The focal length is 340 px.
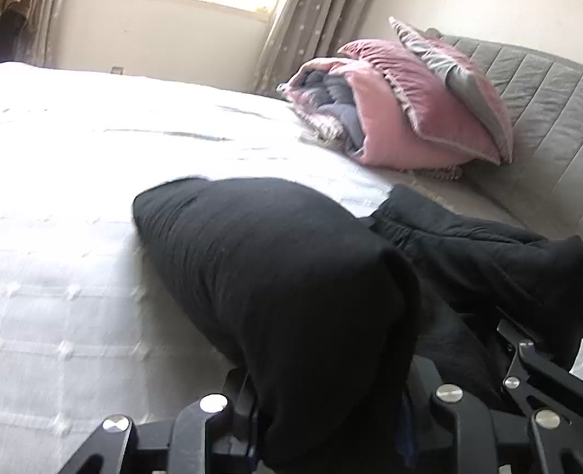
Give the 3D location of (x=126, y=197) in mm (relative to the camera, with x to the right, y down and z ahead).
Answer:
(-250, -61, 467)

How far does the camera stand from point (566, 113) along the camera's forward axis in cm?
81.5

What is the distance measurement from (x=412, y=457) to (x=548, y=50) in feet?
5.05

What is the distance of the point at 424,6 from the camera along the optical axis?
5.196 feet

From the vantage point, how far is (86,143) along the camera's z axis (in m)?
0.58

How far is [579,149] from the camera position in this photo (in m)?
0.76

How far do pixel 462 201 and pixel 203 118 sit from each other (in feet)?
2.65

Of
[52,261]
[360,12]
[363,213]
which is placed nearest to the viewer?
[52,261]

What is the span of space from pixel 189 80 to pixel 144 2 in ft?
2.28

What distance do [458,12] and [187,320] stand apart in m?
1.92

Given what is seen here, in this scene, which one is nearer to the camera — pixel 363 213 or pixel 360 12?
pixel 363 213

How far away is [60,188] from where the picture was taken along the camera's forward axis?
0.43m

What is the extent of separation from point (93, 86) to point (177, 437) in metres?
1.25

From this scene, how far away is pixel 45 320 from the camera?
23.9 cm

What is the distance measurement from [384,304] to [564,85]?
1331mm

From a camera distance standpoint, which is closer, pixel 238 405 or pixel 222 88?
pixel 238 405

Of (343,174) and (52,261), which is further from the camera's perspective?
(343,174)

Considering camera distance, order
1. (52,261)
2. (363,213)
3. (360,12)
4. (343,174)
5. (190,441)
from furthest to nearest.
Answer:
(360,12)
(343,174)
(363,213)
(52,261)
(190,441)

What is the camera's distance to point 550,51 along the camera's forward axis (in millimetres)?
902

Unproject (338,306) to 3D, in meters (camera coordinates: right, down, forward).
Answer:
(0.010, 0.015, 0.073)

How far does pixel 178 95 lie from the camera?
41.74 inches

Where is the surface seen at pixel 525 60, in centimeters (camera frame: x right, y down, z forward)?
(90.7, -73.2, 97.6)

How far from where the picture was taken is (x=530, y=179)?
915 millimetres
